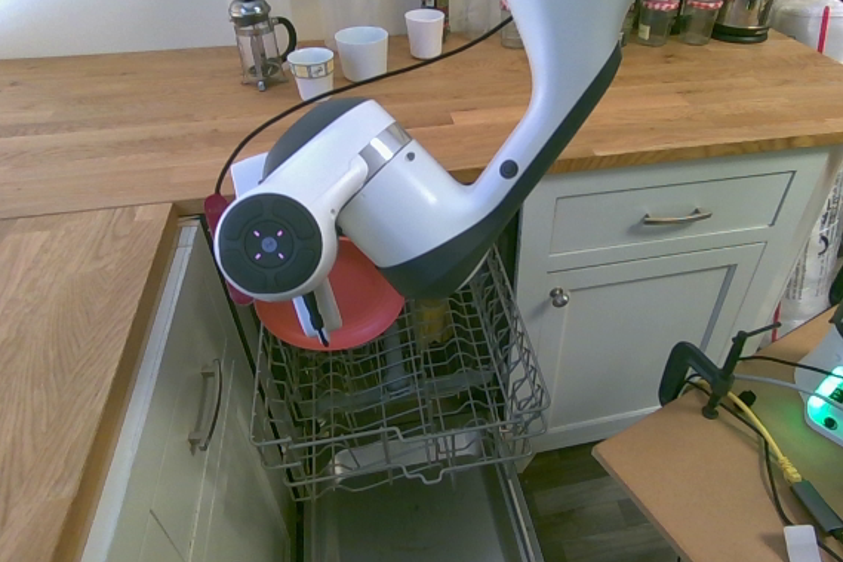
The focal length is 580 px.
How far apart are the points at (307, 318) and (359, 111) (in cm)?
21.4
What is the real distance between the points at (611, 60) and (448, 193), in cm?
15.4
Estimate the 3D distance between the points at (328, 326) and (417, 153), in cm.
21.4
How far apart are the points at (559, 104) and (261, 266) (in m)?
0.234
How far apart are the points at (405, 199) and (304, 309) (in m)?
0.180
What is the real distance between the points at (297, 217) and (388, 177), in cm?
8.0
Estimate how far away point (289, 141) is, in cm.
43.6
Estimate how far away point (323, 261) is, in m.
0.405
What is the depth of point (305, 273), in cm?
39.6
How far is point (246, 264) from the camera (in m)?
0.390
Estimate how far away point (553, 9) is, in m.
0.380
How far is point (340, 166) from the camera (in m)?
0.419
